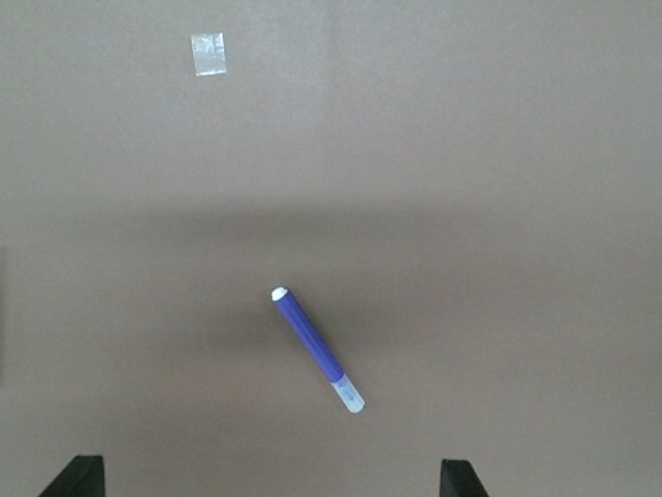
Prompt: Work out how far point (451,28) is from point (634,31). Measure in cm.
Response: 14.6 cm

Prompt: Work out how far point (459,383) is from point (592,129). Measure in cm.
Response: 24.4 cm

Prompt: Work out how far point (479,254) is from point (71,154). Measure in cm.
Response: 34.9 cm

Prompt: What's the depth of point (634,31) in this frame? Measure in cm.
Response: 45.6 cm

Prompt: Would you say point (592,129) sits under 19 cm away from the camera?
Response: no

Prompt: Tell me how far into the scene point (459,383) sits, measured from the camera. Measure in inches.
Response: 20.3 in

